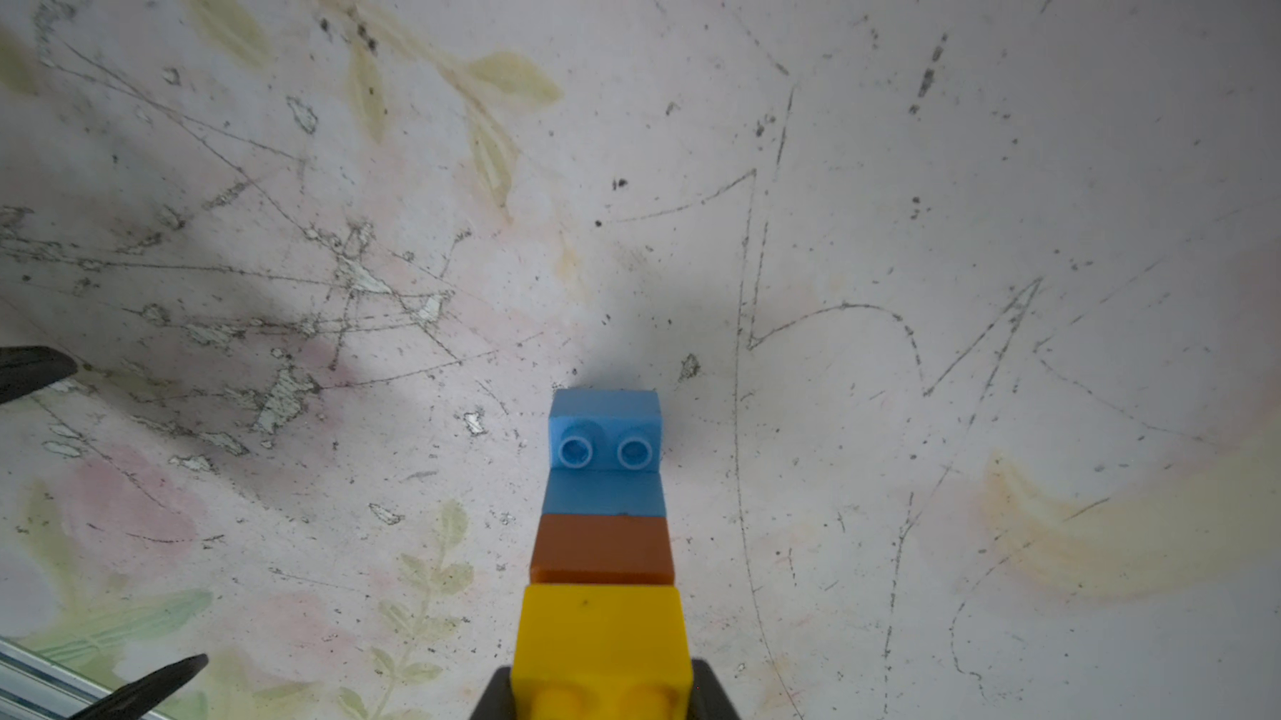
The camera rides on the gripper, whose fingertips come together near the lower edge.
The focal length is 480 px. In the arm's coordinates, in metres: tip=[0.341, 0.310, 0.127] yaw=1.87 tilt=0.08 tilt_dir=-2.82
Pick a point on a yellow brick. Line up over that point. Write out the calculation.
Yellow brick: at (602, 656)
Spot straight below the gripper: (596, 694)
Error right in the image: about 0.001 m
Error up in the image: about 0.013 m
Image right, in the arm's axes = (cos(yaw), sin(yaw)) = (cos(1.87), sin(1.87)) = (-0.295, 0.956)
Image up, in the arm's axes = (-sin(yaw), cos(yaw)) = (-0.956, -0.295)
Move = error right * image right + error up * image up = 0.001 * (-0.295, 0.956) + 0.013 * (-0.956, -0.295) = (-0.013, -0.003) m
New position = tip + move = (0.341, 0.310) + (-0.013, -0.003) = (0.328, 0.307) m
Length of the move = sqrt((-0.013)^2 + (-0.003)^2) = 0.013 m
Already lined up (within 0.02 m)? 0.013 < 0.02, so yes
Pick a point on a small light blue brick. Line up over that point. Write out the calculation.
Small light blue brick: at (602, 423)
Spot straight below the gripper: (596, 694)
Error right in the image: about 0.001 m
Error up in the image: about 0.033 m
Image right, in the arm's axes = (cos(yaw), sin(yaw)) = (cos(1.87), sin(1.87)) = (-0.295, 0.956)
Image up, in the arm's axes = (-sin(yaw), cos(yaw)) = (-0.956, -0.295)
Move = error right * image right + error up * image up = 0.001 * (-0.295, 0.956) + 0.033 * (-0.956, -0.295) = (-0.032, -0.009) m
New position = tip + move = (0.341, 0.310) + (-0.032, -0.009) = (0.309, 0.301) m
Length of the move = sqrt((-0.032)^2 + (-0.009)^2) = 0.033 m
Already lined up (within 0.02 m)? 0.033 >= 0.02, so no
